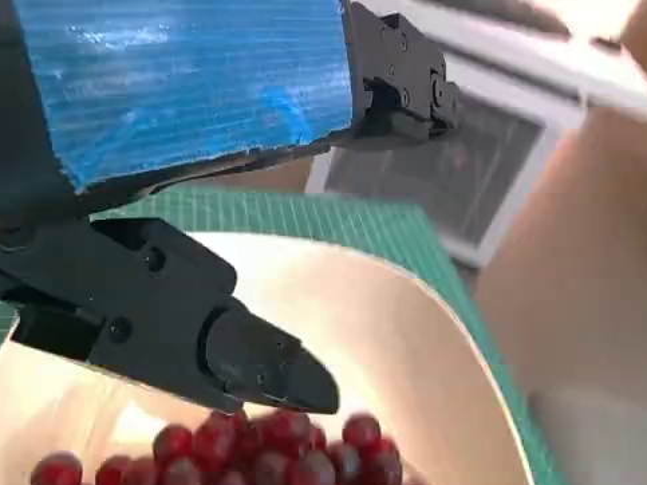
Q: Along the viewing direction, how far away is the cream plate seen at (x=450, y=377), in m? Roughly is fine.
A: Somewhere near 0.30 m.
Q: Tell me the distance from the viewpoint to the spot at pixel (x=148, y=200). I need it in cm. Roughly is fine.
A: It's about 43 cm away.
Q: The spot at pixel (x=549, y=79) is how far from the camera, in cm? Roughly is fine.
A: Close to 110 cm.
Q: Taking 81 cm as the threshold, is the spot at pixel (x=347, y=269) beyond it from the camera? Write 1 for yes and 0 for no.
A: 0
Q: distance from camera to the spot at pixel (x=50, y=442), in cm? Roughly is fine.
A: The camera is 24 cm from the spot at pixel (x=50, y=442).
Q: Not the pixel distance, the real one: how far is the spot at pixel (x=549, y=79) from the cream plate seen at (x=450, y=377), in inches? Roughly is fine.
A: 40 in or so.
